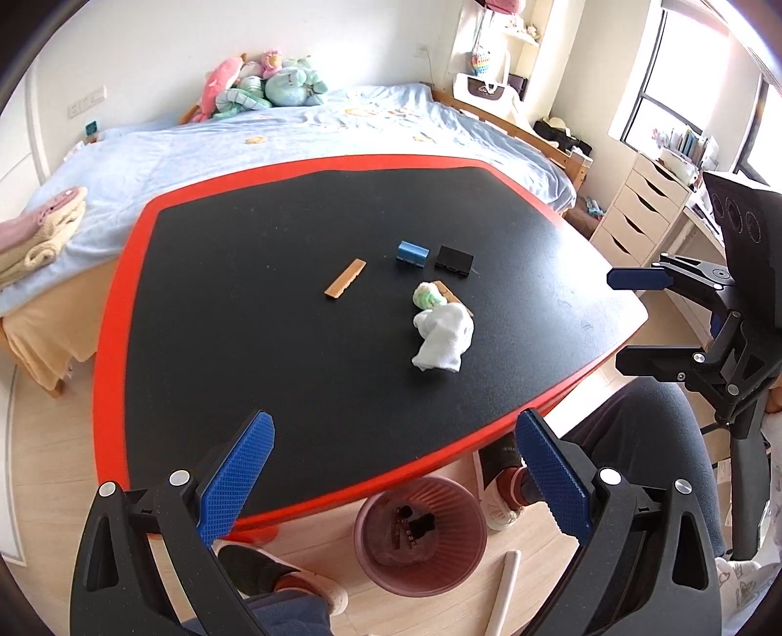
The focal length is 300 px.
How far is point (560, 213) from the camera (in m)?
0.87
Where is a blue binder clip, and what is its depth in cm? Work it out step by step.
Location: (413, 253)
Edge pixels: (397, 249), (427, 259)
Size in the image = √((427 - 397)² + (259 - 249)²) = 32 px
Real size ≈ 3.3 cm
Distance from the camera = focal length · real size / size in the image = 300 · 3.3 / 32 = 30.9 cm
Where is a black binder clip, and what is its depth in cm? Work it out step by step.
Location: (455, 260)
Edge pixels: (437, 255), (471, 267)
Size in the image = √((471 - 437)² + (267 - 255)²) = 36 px
Real size ≈ 4.0 cm
Distance from the camera = focal length · real size / size in the image = 300 · 4.0 / 36 = 33.3 cm
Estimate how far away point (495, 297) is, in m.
0.32
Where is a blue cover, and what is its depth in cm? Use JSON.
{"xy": [293, 137], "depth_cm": 70.7}
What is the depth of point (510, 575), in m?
0.47
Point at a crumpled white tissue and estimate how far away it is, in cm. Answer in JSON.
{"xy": [443, 338], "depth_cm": 21.9}
